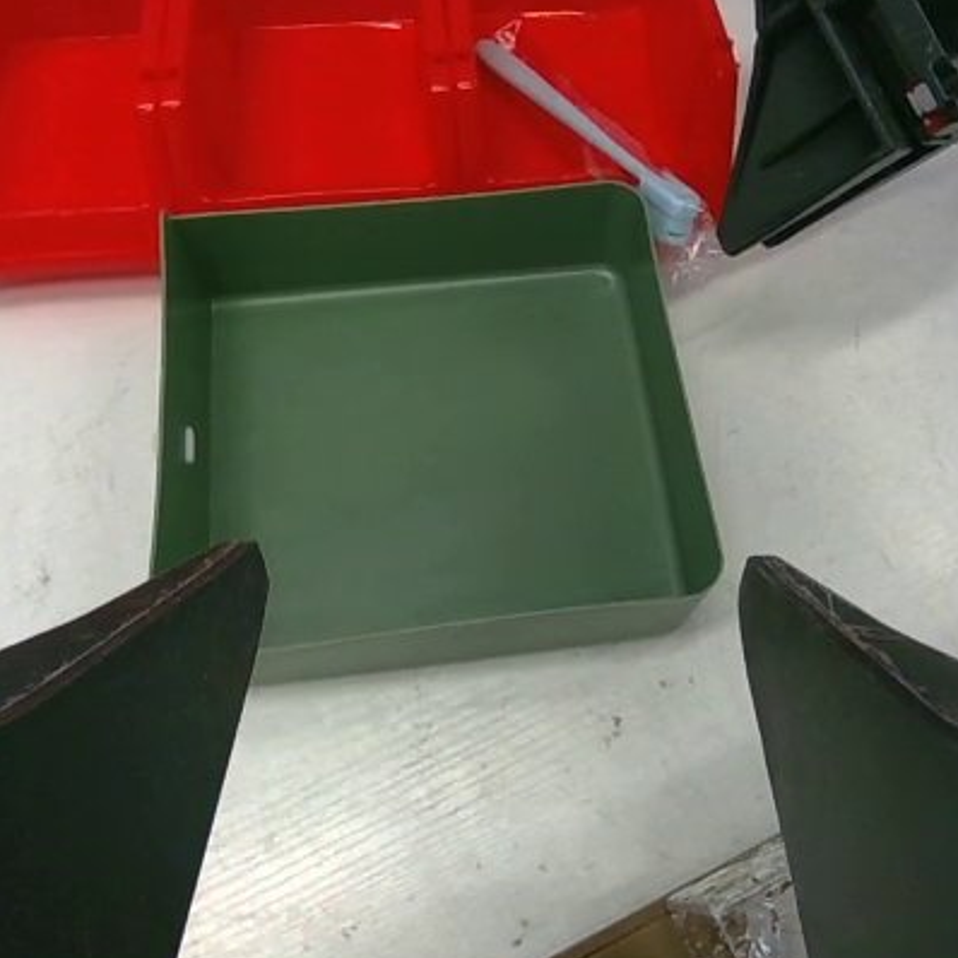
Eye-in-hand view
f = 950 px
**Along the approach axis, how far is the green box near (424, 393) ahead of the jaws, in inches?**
8.2 inches.

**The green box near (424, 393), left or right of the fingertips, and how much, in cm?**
Left 4.4 centimetres.

